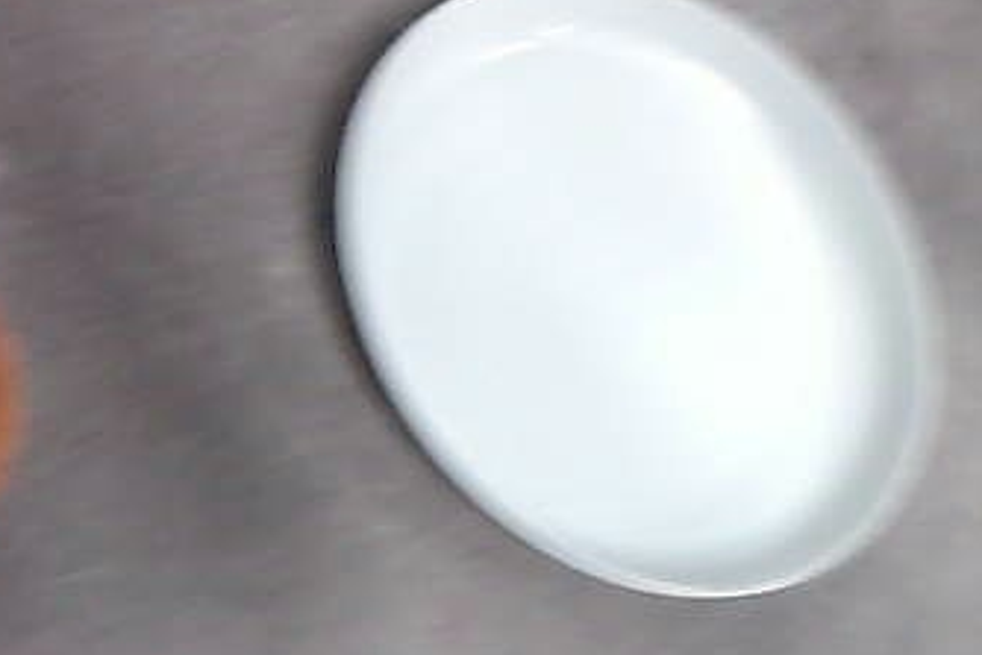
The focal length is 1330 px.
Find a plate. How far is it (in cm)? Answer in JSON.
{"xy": [636, 277], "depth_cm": 39.0}
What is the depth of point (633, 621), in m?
0.362
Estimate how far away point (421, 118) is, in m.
0.363
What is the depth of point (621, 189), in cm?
39.5
